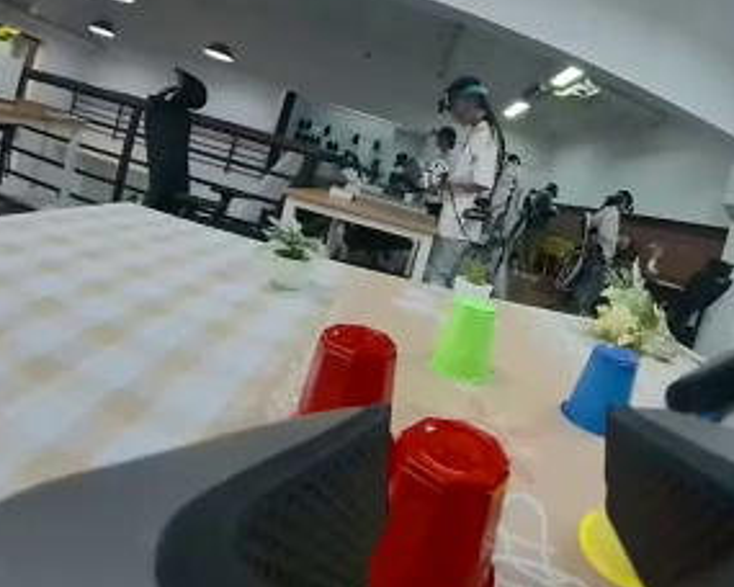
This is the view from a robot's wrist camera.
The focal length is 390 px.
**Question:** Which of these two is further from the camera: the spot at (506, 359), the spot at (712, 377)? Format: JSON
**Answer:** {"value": "spot at (506, 359)"}

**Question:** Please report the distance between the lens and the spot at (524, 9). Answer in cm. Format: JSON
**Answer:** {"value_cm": 202.5}

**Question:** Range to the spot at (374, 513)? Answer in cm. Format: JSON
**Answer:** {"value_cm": 12.0}

